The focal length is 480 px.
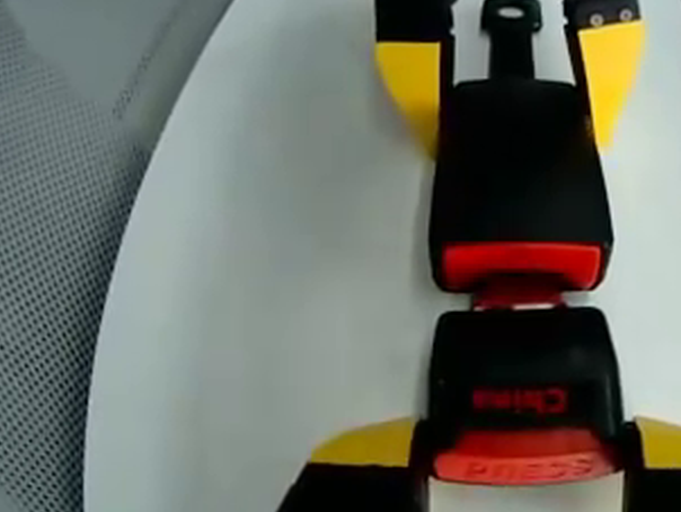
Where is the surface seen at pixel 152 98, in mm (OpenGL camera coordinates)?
(-115, 84, -253)

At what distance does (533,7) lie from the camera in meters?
0.19

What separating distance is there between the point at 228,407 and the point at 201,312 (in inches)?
1.46

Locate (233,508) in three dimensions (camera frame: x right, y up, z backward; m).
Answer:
(-0.042, -0.081, -0.141)

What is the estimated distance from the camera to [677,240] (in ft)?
0.42

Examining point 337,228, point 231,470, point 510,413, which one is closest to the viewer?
point 510,413

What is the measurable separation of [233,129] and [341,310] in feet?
0.34

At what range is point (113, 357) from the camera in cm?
18.1

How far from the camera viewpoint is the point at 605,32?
11.2 cm

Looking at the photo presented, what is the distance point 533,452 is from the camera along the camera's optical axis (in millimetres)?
99

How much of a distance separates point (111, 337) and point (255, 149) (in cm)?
10.1

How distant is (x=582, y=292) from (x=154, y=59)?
0.842 feet

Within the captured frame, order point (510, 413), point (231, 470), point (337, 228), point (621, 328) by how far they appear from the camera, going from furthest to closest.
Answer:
point (337, 228), point (231, 470), point (621, 328), point (510, 413)

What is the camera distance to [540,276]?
12.3cm

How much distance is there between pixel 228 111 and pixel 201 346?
11.1 cm

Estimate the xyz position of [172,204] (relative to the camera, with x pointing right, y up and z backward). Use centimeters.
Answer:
(-7.7, 2.1, -20.4)

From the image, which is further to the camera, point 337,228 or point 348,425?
point 337,228

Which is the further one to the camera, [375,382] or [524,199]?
[375,382]

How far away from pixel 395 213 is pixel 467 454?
3.48 inches

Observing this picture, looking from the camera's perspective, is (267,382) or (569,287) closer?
(569,287)

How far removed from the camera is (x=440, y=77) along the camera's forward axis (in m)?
0.14

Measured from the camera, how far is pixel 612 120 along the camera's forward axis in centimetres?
13.0

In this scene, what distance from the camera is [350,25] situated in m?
0.22
